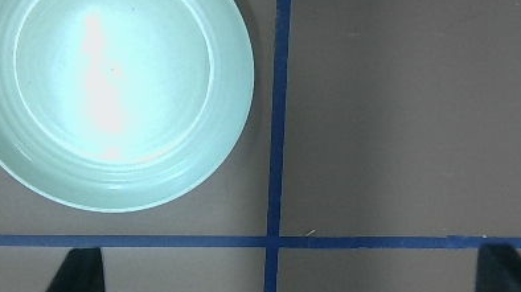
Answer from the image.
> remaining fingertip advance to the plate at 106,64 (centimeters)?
27.5 centimeters in the pointing direction.
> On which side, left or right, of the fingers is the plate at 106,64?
That's left.
